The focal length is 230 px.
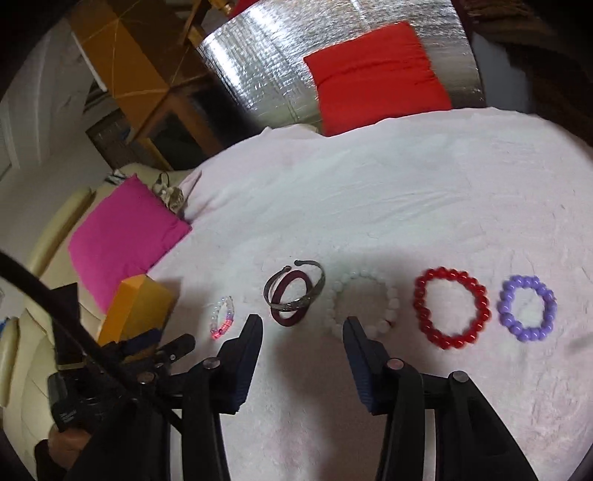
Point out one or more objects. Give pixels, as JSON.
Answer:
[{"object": "red bead bracelet", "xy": [450, 307]}, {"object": "silver bangle", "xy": [297, 285]}, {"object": "white bead bracelet", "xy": [365, 300]}]

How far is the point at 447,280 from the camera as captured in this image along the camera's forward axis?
5.83 inches

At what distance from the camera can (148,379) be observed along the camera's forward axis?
65 millimetres

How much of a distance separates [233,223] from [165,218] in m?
0.296

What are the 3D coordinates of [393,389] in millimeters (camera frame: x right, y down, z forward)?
(34, 47, 68)

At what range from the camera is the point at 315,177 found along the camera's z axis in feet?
1.213

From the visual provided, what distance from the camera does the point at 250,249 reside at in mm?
310

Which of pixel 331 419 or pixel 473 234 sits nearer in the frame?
pixel 331 419

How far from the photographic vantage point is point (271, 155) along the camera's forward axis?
20.38 inches

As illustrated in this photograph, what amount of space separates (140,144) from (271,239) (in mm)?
1154

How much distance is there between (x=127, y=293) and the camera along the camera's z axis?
15.51 inches

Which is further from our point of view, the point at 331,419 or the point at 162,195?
the point at 162,195

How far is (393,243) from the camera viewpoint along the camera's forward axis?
19.6 centimetres

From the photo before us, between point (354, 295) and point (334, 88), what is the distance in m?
0.685

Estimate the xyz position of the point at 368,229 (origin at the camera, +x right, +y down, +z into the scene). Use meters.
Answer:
(0.070, -0.032, 0.223)

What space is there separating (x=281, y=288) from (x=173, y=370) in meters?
0.181

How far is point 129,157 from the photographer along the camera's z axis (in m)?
3.219

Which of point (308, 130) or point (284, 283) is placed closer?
point (284, 283)
